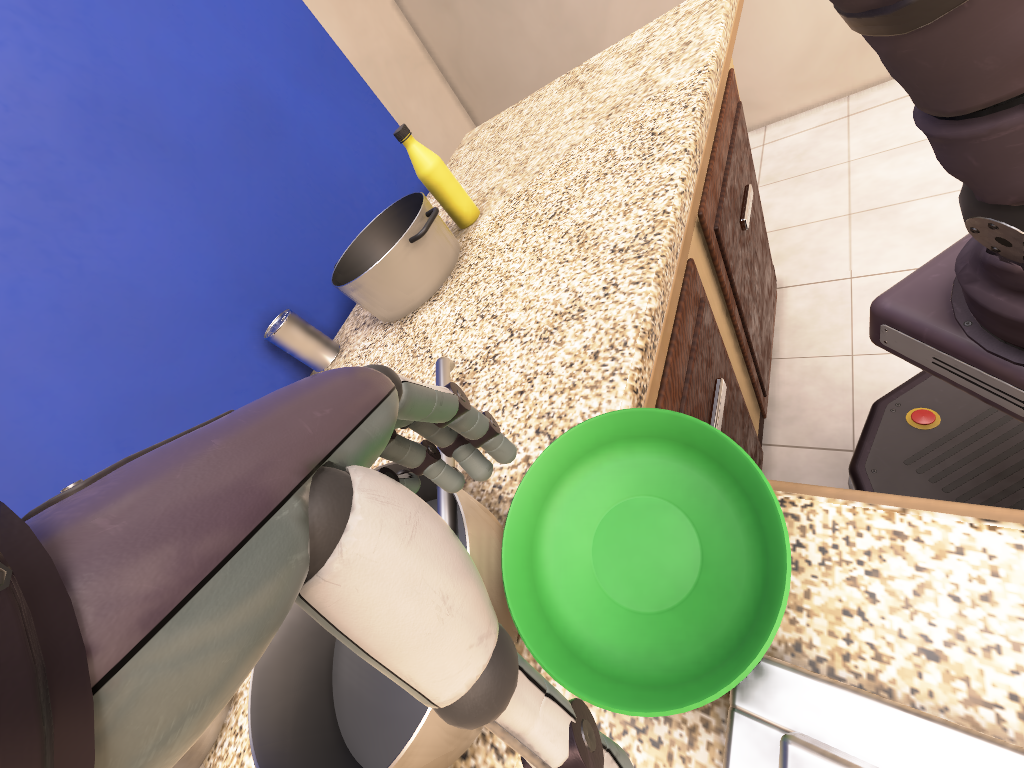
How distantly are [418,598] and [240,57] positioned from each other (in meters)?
1.193

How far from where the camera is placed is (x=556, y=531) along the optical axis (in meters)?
0.351

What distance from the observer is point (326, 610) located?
7.4 cm

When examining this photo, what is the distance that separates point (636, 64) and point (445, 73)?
1.802 metres

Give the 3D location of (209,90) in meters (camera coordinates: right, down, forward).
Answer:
(-0.604, -0.586, 0.804)

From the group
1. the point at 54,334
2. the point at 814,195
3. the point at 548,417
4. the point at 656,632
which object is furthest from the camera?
the point at 814,195

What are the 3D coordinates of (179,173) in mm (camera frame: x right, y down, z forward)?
(-633, -401, 766)

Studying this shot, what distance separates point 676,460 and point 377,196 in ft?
3.515

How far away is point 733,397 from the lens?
78.8 centimetres

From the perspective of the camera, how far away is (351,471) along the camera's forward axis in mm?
83

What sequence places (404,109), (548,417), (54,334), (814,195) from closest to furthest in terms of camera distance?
(548,417) < (54,334) < (814,195) < (404,109)

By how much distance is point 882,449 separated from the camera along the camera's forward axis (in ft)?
2.593

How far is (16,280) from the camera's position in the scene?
615 millimetres

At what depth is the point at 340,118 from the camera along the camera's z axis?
101.0cm

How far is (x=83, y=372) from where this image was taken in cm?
66.8

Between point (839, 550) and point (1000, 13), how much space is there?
0.272 m

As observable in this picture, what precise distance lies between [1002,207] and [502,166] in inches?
35.64

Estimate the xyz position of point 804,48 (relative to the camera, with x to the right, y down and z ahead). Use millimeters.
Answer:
(1185, -1360, 1631)

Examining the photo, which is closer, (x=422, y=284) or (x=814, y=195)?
(x=422, y=284)

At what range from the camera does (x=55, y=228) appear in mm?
646

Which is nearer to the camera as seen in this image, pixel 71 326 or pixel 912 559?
pixel 912 559

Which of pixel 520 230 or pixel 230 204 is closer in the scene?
pixel 520 230

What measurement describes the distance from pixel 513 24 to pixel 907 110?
1.665 meters
